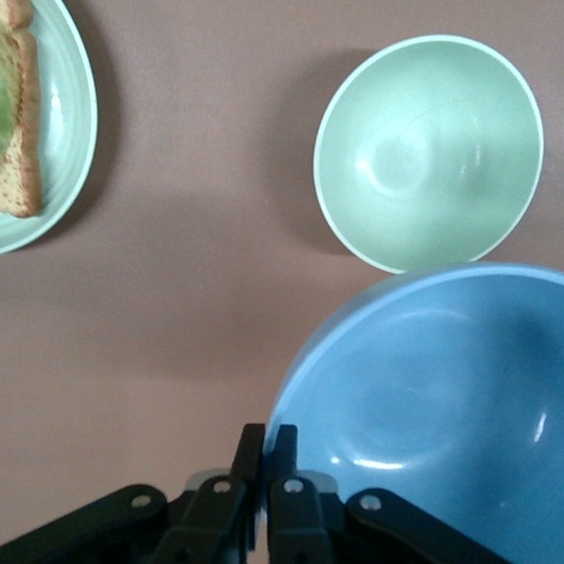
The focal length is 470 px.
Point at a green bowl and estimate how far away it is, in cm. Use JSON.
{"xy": [429, 155], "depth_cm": 31.1}
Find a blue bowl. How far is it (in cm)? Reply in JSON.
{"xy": [487, 392], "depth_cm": 18.8}
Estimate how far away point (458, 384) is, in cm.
19.0
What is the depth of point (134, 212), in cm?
32.2
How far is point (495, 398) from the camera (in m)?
0.188
